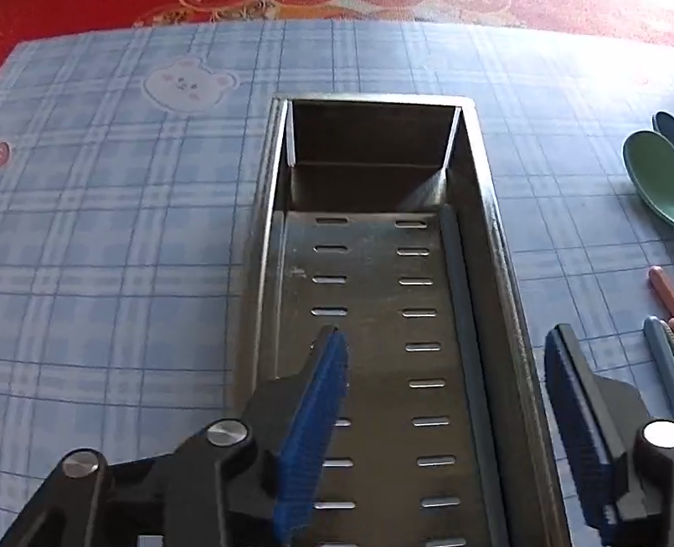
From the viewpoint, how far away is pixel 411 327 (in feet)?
0.685

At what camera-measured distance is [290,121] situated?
9.24 inches

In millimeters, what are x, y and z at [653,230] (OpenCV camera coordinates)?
(168, -20, 238)

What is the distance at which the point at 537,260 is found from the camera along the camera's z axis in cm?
22.8

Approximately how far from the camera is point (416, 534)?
6.42 inches

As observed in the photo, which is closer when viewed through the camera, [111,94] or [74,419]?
[74,419]

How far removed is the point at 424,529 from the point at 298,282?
11.2 cm

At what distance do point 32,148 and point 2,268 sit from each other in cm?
8.7

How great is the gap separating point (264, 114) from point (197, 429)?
0.582ft

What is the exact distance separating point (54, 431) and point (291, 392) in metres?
0.145

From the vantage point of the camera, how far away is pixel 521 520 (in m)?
0.147

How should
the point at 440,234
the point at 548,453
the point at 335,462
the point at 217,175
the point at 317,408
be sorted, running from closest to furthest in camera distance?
the point at 317,408 < the point at 548,453 < the point at 335,462 < the point at 440,234 < the point at 217,175

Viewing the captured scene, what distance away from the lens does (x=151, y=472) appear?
8.2cm

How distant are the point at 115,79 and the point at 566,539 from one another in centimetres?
34.3

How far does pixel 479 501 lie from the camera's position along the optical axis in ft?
0.553

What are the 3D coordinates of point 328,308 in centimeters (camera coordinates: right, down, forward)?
(-0.4, 1.4, 21.4)

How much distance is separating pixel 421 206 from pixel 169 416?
0.490 ft

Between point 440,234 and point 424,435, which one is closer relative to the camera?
point 424,435

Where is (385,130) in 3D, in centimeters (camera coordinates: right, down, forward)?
(2.3, -6.9, 24.2)

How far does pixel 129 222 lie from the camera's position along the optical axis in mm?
238

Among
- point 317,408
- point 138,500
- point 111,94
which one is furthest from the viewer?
point 111,94

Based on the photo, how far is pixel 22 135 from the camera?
10.81 inches

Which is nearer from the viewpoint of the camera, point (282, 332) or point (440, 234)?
point (282, 332)
